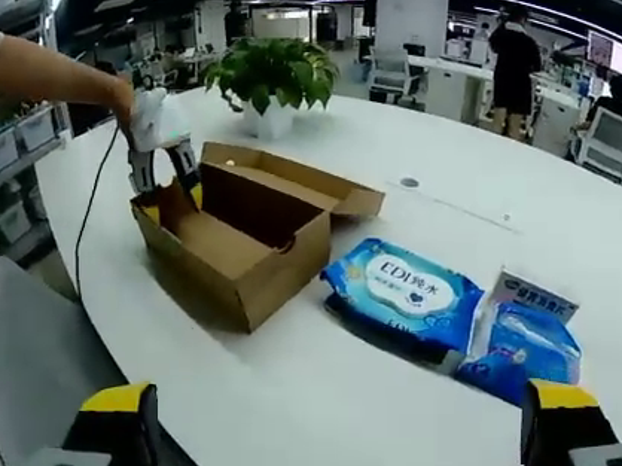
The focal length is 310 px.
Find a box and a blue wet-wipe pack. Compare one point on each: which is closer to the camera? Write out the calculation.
Box: pixel (255, 244), depth ≈ 47.0 cm
Blue wet-wipe pack: pixel (398, 297), depth ≈ 34.2 cm
Compare the depths: 34.2 < 47.0
Closer to the camera: blue wet-wipe pack
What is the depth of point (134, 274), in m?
0.416
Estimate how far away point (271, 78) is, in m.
0.691
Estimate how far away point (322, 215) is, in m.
0.377
